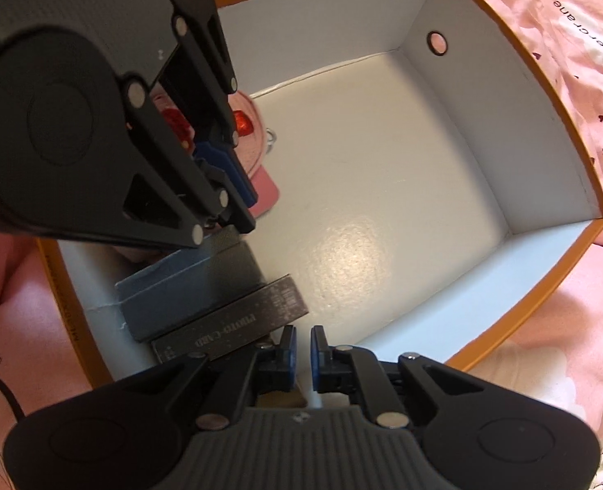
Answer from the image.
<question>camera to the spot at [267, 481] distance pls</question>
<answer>around 38 mm</answer>
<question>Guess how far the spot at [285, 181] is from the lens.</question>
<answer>around 203 mm</answer>
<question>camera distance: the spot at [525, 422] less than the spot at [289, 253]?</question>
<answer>yep</answer>
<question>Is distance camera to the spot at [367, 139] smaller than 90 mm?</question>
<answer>nope</answer>
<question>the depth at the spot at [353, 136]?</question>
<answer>around 207 mm</answer>
